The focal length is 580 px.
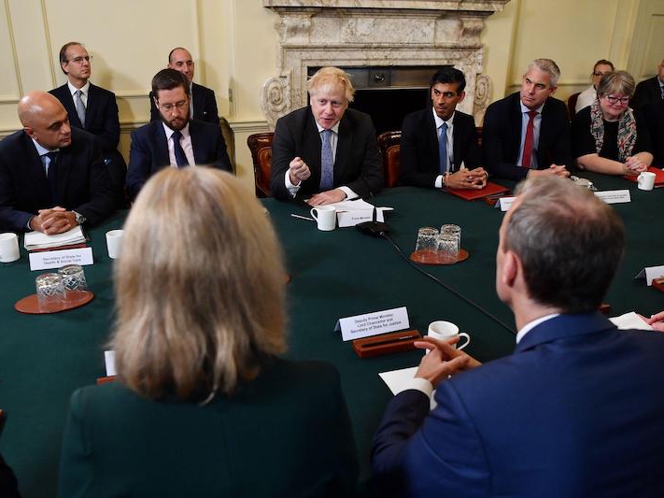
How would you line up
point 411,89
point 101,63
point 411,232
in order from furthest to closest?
point 411,89, point 101,63, point 411,232

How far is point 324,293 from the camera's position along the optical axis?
70.1 inches

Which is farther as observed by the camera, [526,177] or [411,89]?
[411,89]

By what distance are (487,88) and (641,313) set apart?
417cm

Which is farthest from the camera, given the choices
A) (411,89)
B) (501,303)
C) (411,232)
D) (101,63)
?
(411,89)

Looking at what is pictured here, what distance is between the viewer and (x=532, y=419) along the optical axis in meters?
0.88

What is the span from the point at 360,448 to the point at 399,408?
0.11 metres

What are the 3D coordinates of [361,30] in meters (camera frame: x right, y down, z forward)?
(0.26, -1.88, 4.94)

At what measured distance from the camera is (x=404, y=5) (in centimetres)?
488

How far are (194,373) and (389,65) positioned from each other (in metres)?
4.81

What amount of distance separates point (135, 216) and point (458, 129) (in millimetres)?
2850

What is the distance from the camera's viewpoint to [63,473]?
0.84m

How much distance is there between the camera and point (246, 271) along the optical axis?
829 mm

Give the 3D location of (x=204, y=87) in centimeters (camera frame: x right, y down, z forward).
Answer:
(-101, -128, 460)

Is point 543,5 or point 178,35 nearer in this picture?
point 178,35

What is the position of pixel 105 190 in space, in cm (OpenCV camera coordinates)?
(-103, -27, 263)

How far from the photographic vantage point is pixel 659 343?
3.30 ft

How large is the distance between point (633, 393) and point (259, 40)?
438 cm

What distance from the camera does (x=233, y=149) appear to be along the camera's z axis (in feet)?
16.6

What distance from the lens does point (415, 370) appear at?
1375mm

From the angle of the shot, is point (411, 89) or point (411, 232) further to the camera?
point (411, 89)

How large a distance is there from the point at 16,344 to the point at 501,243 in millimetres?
1229

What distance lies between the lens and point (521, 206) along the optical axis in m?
1.04
